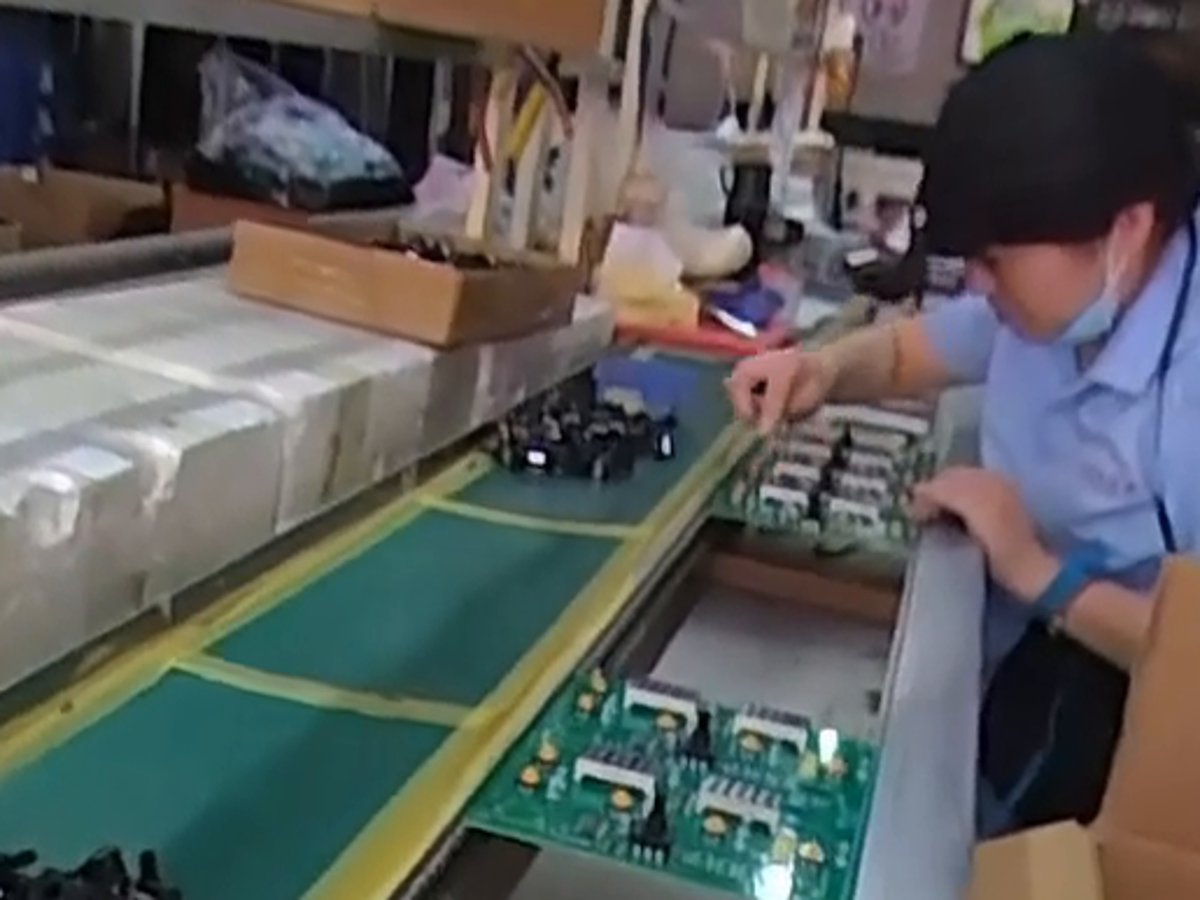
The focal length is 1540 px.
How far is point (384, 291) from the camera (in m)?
1.48
